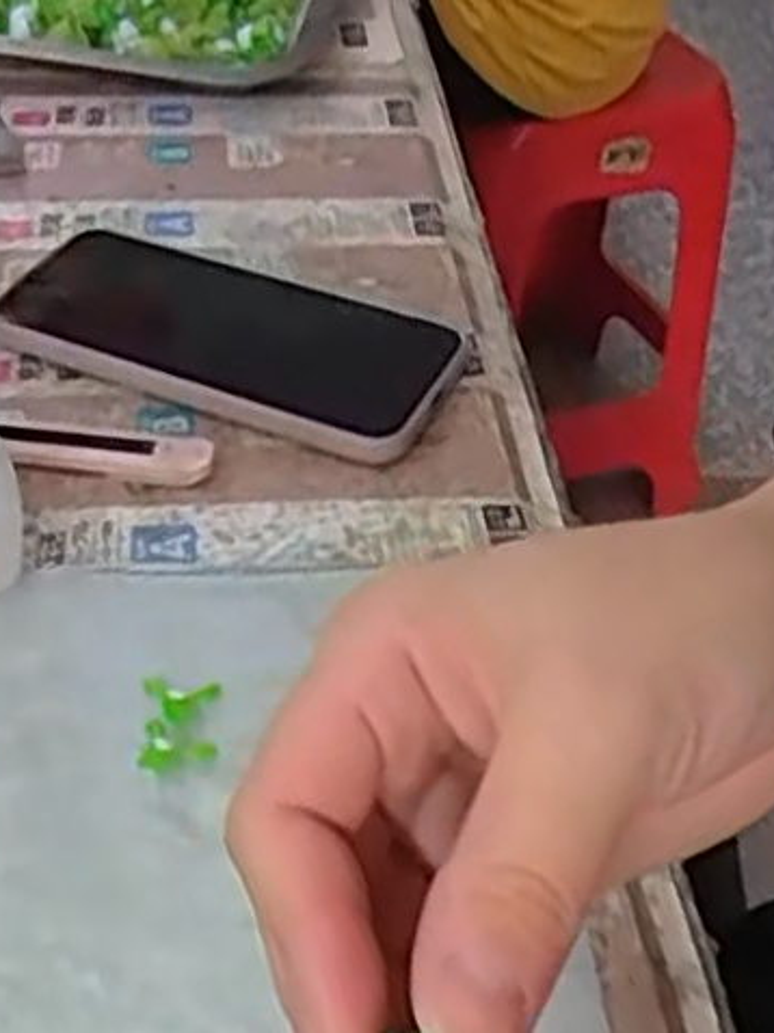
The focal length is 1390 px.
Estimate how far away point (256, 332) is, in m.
0.484
